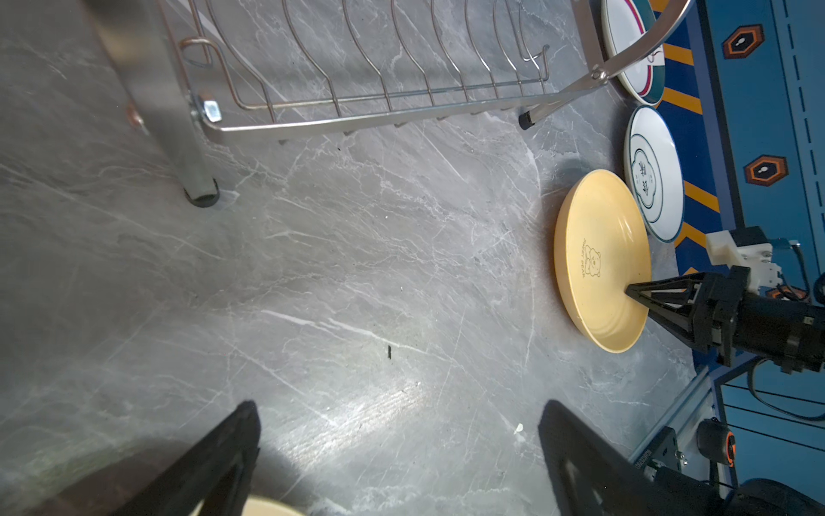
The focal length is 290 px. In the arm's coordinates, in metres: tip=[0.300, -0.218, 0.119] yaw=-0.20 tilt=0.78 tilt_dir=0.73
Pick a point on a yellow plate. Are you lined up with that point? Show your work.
Yellow plate: pixel (600, 244)
Going straight down, the gripper lands at: (313, 359)
Gap right in the image ≈ 0.362 m
Gap up in the image ≈ 0.097 m
Image right, in the arm's axes = (cos(yaw), sin(yaw)) = (cos(-0.20), sin(-0.20)) = (0.980, -0.199)
Image up, in the arm's axes = (-sin(yaw), cos(yaw)) = (0.199, 0.980)
Move = gap right × image right + gap up × image up = 0.362 × (0.980, -0.199) + 0.097 × (0.199, 0.980) = (0.374, 0.023) m
New position = tip + move = (0.300, -0.218) + (0.374, 0.023) = (0.674, -0.195) m
Length of the move = √(0.374² + 0.023²) = 0.375 m
Lined up (within 0.02 m)? 0.375 ≥ 0.02, so no
